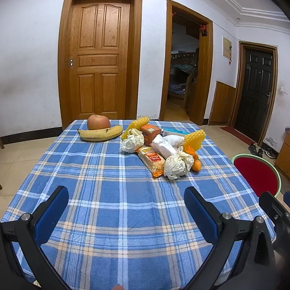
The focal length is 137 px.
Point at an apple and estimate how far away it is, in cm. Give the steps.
Pixel: (98, 122)
Endpoints: (87, 122), (110, 122)
Size in the image = 110 - 87 = 23 px
Real size ~ 7.2 cm
Distance = focal length * real size / size in the image = 137 * 7.2 / 23 = 42.9 cm
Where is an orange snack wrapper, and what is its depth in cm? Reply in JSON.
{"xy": [150, 160], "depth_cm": 30.0}
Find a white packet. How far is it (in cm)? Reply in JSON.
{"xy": [162, 145], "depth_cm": 31.0}
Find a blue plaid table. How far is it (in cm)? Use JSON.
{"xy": [106, 200], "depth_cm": 22.4}
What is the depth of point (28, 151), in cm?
131.8
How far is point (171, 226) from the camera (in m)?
0.180
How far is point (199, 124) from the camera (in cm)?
226.2
